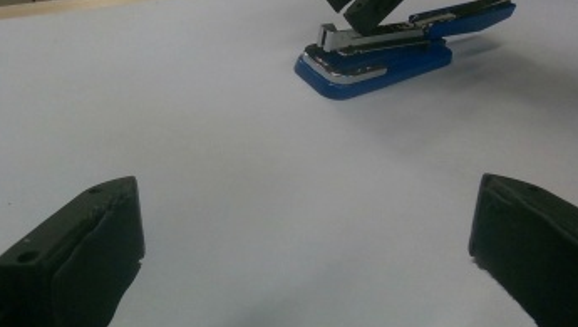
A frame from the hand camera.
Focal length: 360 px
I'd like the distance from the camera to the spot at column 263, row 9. It's about 36.9 cm away.
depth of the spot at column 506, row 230 Roughly 8.3 cm.
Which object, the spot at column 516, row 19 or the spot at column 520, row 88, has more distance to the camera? the spot at column 516, row 19
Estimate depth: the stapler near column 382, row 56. It's roughly 28.2 cm from the lens.
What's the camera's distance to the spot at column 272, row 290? Roughly 15.3 cm from the viewpoint.
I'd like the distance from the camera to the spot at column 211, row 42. I'd estimate 30.8 cm.
